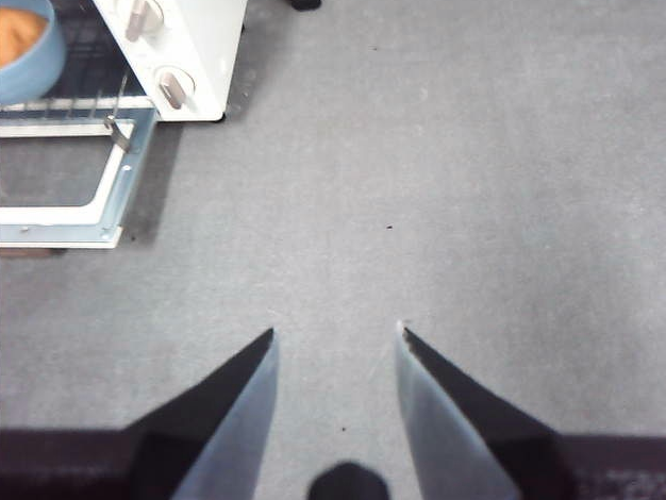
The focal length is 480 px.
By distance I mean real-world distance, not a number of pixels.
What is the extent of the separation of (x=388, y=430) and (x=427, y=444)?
284 millimetres

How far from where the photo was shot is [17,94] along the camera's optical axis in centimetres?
41.9

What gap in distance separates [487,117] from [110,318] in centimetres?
41.8

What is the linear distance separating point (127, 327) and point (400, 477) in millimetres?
260

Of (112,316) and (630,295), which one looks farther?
(112,316)

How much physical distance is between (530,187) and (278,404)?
12.02 inches

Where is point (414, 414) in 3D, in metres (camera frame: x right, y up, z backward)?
(0.019, -0.038, -0.110)

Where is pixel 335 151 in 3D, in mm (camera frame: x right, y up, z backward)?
(3, 103, -498)

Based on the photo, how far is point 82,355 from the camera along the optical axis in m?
0.417

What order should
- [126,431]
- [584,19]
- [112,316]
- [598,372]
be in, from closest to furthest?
[126,431] → [598,372] → [112,316] → [584,19]

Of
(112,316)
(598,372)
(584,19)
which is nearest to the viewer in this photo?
(598,372)

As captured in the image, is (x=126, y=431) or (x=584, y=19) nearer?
(x=126, y=431)

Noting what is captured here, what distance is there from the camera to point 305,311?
16.48 inches

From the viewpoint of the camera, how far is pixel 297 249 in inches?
17.64

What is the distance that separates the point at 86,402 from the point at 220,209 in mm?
204

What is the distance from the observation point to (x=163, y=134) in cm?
52.8

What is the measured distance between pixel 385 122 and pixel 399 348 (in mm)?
421

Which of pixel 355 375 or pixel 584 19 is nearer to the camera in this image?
pixel 355 375

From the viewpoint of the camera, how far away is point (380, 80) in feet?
1.771

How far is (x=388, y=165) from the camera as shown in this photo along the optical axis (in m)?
0.484

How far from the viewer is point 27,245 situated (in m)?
0.426

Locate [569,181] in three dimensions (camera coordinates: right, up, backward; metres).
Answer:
(0.227, 0.066, -0.457)

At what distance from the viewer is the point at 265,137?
1.687ft
